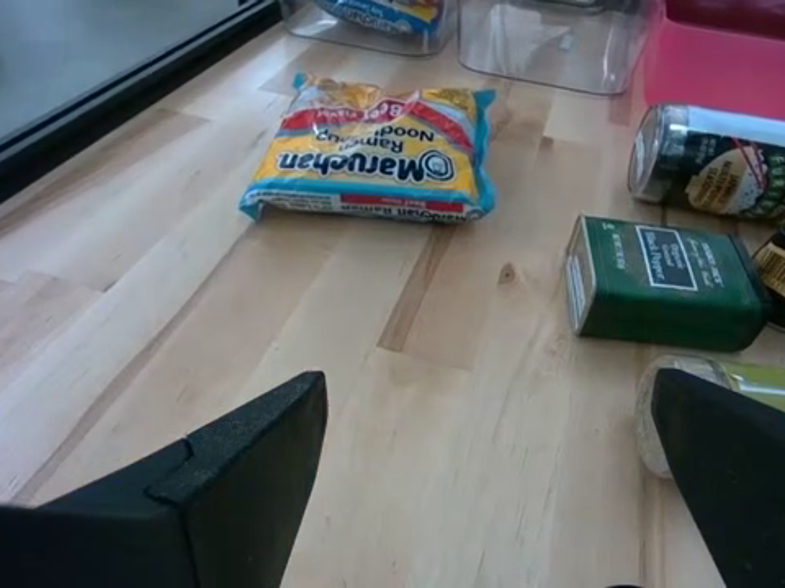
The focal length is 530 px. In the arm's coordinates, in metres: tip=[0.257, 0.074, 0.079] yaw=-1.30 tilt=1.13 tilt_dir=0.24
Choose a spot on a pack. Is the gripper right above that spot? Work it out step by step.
Pack: pixel (370, 151)
Where the gripper would land: (456, 555)
Error right in the picture ≈ -0.045 m
Error up in the picture ≈ 0.194 m
Picture right, in the arm's axes = (cos(yaw), sin(yaw)) = (cos(-1.30), sin(-1.30)) = (0.267, -0.964)
Picture up, in the arm's axes = (-sin(yaw), cos(yaw)) = (0.964, 0.267)
Move = error right × picture right + error up × picture up = -0.045 × (0.267, -0.964) + 0.194 × (0.964, 0.267) = (0.175, 0.095) m
New position = tip + move = (0.257, 0.074) + (0.175, 0.095) = (0.432, 0.169) m
Distance to move = √(0.175² + 0.095²) = 0.199 m
Lined up (within 0.02 m)? 0.199 ≥ 0.02, so no
